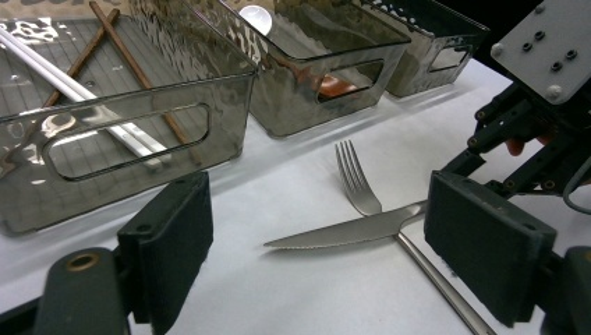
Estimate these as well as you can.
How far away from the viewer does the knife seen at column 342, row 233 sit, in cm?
roughly 21.0 cm

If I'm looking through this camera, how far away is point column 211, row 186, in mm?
roughly 215 mm

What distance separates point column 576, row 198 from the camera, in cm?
roughly 30.4 cm

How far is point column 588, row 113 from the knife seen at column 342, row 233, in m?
roughly 0.166 m

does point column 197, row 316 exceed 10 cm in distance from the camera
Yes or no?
yes

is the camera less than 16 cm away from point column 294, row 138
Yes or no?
no

